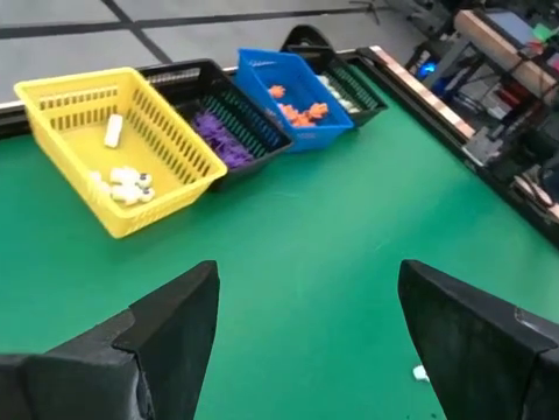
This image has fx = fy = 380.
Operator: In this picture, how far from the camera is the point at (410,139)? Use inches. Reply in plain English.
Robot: Its depth is about 27.5 inches.
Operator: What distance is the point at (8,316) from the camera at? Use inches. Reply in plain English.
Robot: That's 9.6 inches.
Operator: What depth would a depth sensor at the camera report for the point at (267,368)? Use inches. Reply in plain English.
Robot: Close to 12.0 inches.
